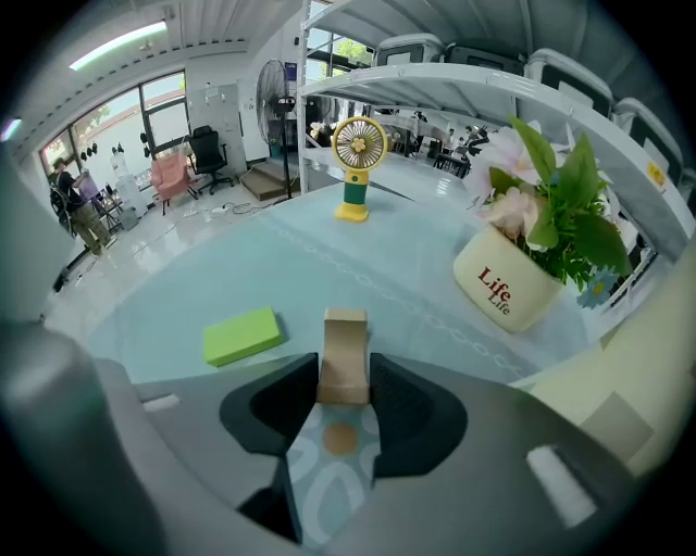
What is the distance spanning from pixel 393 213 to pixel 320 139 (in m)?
4.613

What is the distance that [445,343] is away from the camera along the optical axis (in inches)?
4.97

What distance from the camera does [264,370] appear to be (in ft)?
0.234

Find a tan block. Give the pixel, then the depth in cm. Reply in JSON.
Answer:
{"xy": [345, 358], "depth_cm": 10.2}

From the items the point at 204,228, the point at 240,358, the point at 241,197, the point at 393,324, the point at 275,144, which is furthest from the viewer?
the point at 275,144

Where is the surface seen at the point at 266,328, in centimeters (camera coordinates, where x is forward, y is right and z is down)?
(11.3, -6.0, 4.1)

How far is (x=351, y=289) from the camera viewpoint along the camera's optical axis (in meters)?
0.162

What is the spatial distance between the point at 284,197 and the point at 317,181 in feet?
1.534

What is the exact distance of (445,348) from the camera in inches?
4.87

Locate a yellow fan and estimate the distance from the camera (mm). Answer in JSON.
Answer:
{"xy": [358, 152], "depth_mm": 197}

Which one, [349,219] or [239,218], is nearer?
[349,219]

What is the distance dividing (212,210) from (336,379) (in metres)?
2.443

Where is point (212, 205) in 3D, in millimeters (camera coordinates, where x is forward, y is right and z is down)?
(1759, -1825, -933)

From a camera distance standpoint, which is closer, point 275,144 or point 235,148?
point 235,148

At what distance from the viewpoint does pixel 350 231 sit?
0.234 m

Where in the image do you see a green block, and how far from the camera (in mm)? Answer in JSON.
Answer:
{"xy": [241, 335], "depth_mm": 107}

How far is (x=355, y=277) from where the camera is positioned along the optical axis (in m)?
0.174

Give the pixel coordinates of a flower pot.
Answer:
(520, 285)

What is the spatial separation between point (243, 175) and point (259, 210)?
5.228ft

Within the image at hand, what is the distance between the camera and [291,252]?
0.194 meters

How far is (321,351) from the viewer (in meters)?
0.119
